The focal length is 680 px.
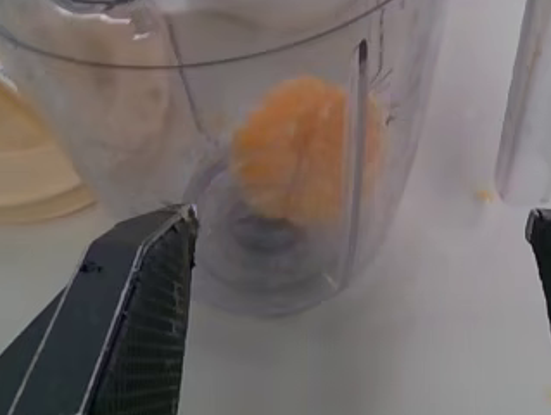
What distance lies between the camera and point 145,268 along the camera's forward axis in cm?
7.4

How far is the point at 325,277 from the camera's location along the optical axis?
0.830 feet

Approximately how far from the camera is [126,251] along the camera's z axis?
76 millimetres

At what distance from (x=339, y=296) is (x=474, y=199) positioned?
6.7 cm

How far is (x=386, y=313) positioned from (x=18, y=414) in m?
0.196

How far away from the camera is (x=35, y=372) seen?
0.200ft

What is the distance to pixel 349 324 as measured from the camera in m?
0.242

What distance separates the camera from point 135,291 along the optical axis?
70mm

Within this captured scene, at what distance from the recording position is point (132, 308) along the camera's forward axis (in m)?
0.068

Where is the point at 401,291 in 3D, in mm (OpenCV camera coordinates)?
(46, 30, 247)

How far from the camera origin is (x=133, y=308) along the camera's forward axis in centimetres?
6.9

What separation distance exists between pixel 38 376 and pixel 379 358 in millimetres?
185

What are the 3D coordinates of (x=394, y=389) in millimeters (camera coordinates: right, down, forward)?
(40, 60, 225)

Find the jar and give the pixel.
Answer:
(242, 35)
